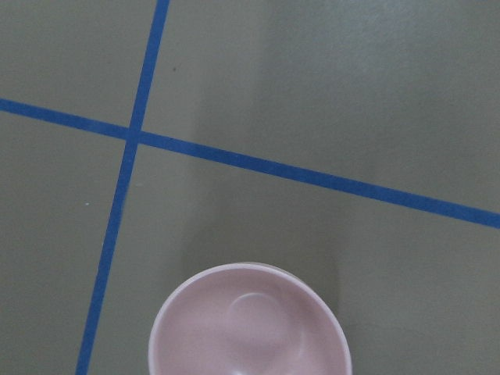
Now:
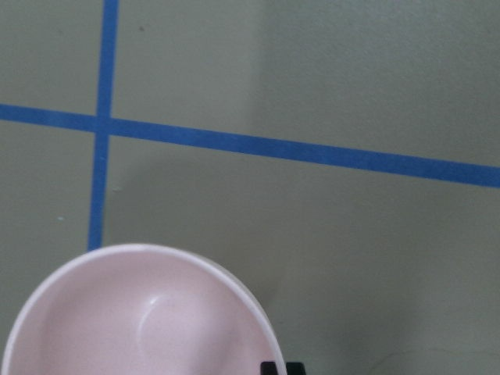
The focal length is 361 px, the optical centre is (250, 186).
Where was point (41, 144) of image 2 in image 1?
[80, 144]
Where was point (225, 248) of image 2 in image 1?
[216, 237]
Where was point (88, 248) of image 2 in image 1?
[108, 228]
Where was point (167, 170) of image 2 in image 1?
[179, 175]
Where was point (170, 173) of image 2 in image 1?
[181, 177]
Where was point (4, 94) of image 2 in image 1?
[55, 101]
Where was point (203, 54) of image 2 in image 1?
[217, 94]
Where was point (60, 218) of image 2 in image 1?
[87, 203]
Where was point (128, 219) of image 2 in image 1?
[143, 209]
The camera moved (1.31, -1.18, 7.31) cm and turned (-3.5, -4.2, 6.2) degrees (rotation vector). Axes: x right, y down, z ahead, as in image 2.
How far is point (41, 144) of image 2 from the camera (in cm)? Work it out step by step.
Same point in image 1: (80, 144)
Lens distortion: small
With the camera's turn undone = (80, 144) rotated by (3.5, 4.2, -6.2) degrees = (106, 140)
Shift in x = 106 - 41 = 65 px
Pixels from centre = 106 - 250 = -144 px
Depth = (focal length * move right - pixels from centre * move ahead) / shift = (361 * 1.31 - (-144) * 7.31) / 65 = (472.91 - (-1052.64)) / 65 = 1525.55 / 65 = 23.5 cm
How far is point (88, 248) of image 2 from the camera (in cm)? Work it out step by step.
Same point in image 1: (108, 228)
Lens distortion: small
With the camera's turn undone = (108, 228) rotated by (3.5, 4.2, -6.2) degrees = (142, 218)
Shift in x = 142 - 88 = 54 px
Pixels from centre = 142 - 250 = -108 px
Depth = (focal length * move right - pixels from centre * move ahead) / shift = (361 * 1.31 - (-108) * 7.31) / 54 = (472.91 - (-789.48)) / 54 = 1262.39 / 54 = 23.4 cm
